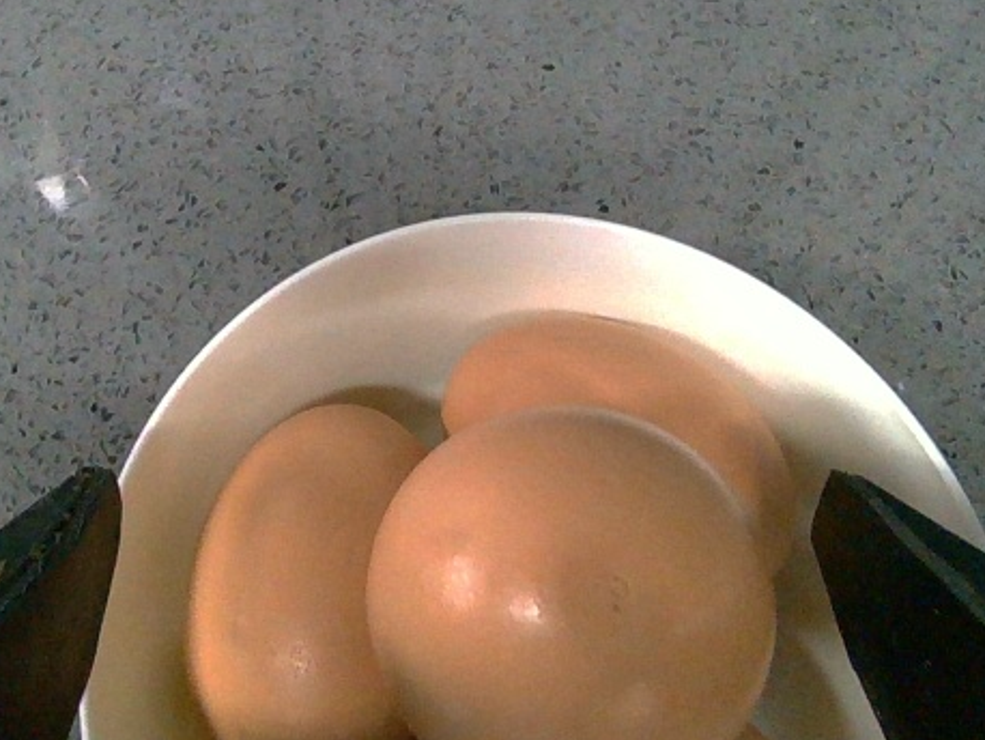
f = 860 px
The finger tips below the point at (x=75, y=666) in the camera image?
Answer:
No.
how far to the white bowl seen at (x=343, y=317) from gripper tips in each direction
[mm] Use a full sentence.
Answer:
The end effector reaches the white bowl seen at (x=343, y=317) with its fingertips after moving 15 millimeters left, 1 millimeter up and 40 millimeters forward.
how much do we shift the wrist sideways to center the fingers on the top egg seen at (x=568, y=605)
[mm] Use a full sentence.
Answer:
Laterally, the top egg seen at (x=568, y=605) lies away from the gripper tips by 9 millimeters right.
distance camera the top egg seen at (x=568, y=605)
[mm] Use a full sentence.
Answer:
The top egg seen at (x=568, y=605) sits 76 millimeters from the camera.
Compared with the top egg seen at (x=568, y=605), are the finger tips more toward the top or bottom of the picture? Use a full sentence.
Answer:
The finger tips are closer to the top edge than the top egg seen at (x=568, y=605).
